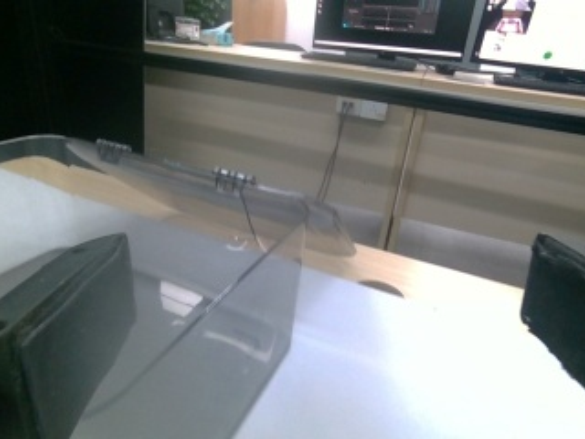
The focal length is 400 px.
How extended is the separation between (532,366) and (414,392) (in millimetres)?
90

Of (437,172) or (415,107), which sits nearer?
(415,107)

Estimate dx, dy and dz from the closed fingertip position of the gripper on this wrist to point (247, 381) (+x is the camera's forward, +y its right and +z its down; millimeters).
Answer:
(86, -31, 74)

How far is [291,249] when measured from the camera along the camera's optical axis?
203 millimetres

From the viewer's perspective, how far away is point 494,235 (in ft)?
4.548

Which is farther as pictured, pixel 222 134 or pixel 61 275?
pixel 222 134

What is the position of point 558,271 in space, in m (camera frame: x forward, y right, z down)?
(0.079, 0.053, 0.010)

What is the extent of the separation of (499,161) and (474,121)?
15.6 centimetres

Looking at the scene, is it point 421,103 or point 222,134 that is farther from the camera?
point 222,134

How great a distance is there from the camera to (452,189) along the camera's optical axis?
1.372m

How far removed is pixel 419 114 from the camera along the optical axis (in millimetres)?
1307

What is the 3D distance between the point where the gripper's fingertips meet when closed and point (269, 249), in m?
0.071

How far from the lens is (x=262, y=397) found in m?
0.223

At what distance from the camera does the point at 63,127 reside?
4.501 ft

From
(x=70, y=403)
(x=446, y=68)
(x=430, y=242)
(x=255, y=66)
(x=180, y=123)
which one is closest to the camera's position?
(x=70, y=403)

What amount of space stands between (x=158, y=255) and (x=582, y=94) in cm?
139.7

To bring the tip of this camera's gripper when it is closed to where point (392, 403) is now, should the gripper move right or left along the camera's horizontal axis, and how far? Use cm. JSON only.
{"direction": "right", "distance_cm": 4.8}

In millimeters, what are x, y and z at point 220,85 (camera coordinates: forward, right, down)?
(1501, -273, -509)

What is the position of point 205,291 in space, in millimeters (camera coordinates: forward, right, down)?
(304, -66, 55)

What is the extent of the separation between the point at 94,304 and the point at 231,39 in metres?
1.996

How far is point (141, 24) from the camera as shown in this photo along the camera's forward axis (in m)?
1.151

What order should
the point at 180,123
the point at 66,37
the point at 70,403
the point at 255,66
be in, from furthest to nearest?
the point at 180,123, the point at 66,37, the point at 255,66, the point at 70,403

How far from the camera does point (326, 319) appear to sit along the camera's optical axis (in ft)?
0.938

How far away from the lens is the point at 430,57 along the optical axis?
1.516 meters

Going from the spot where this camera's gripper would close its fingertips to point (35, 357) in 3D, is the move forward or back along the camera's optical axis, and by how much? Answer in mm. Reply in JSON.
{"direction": "back", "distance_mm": 56}

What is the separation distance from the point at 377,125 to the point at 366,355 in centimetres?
119.5

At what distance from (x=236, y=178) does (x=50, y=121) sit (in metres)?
1.367
